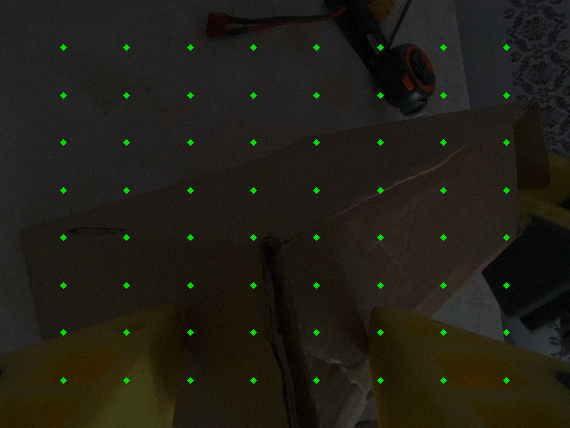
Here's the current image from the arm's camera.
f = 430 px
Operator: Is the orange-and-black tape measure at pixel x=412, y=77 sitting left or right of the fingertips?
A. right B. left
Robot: A
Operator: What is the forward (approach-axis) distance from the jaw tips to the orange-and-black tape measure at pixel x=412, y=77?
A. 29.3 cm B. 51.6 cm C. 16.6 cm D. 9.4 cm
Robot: A
